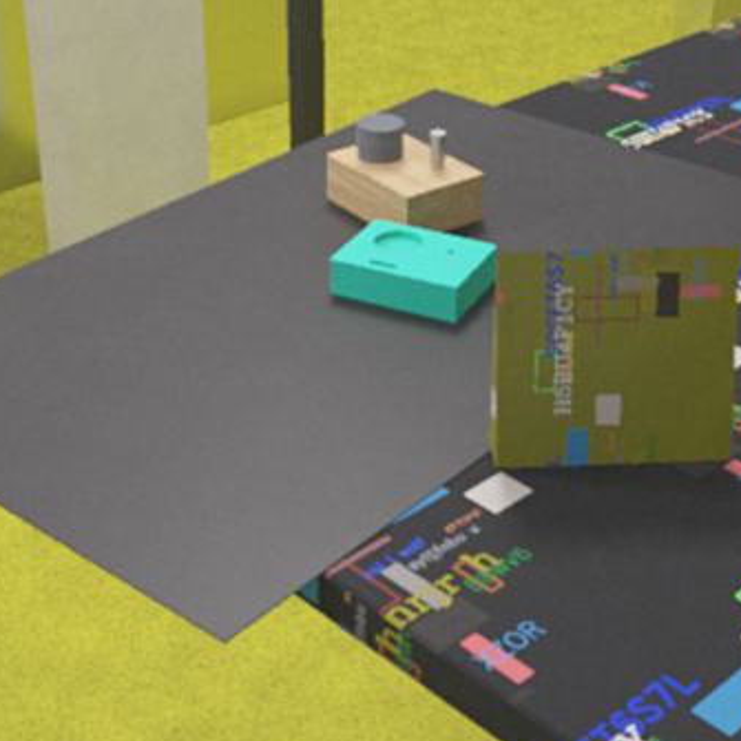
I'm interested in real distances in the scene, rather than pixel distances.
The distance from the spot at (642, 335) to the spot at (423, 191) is 28.1cm.
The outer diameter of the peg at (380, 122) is 3.4cm.
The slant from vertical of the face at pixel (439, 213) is 0 deg.
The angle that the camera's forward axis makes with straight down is 59 deg.
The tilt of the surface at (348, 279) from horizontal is 90 deg.
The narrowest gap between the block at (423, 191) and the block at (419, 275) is 2.1cm.
